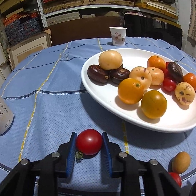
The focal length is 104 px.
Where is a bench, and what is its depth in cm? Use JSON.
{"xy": [50, 106], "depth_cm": 17.2}
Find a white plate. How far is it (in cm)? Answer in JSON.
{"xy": [174, 123], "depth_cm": 11.2}
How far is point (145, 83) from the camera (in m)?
0.142
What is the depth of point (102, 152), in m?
0.117
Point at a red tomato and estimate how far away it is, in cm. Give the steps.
Pixel: (89, 141)
Opposite edges: (80, 132), (98, 152)
Size in pixels = √((98 − 80)² + (152 − 132)²) = 27 px
Real size ≈ 2.9 cm
Distance = focal length × real size ÷ size in pixels = 104 × 2.9 ÷ 27 = 11.2 cm
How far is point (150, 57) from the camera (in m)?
0.180
